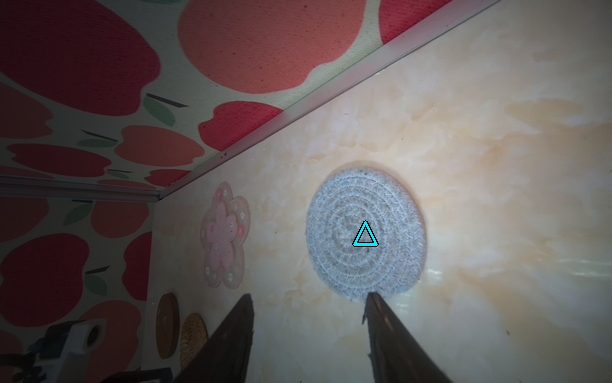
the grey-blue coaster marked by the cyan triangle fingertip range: 93 mm
